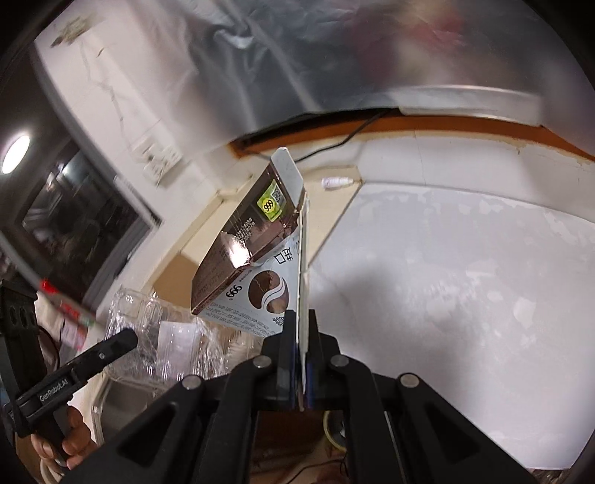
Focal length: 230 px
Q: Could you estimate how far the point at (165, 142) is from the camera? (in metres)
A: Estimated at 0.614 metres.
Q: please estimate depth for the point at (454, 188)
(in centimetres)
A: About 32.9 centimetres.
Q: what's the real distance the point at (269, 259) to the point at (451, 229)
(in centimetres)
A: ~31.4 centimetres
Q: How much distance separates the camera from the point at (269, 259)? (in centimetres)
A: Approximately 12.6 centimetres.
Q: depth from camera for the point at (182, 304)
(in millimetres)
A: The camera is 518 millimetres from the point at (182, 304).
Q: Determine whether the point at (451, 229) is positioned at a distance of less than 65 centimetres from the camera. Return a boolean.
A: True
